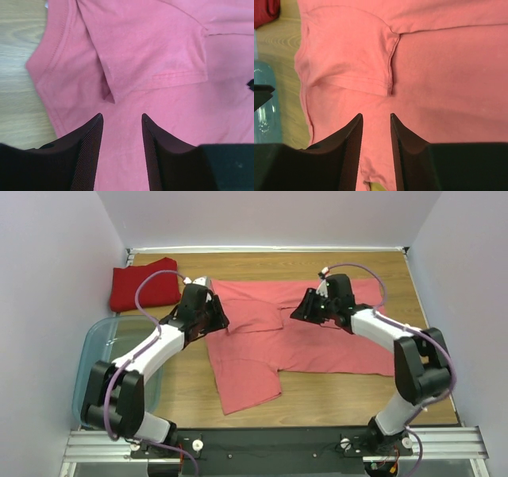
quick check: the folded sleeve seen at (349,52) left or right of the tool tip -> left
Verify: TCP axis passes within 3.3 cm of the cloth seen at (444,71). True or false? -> false
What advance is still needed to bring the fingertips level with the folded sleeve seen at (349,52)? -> 14.4 cm
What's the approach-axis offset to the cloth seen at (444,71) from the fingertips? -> 5.6 cm
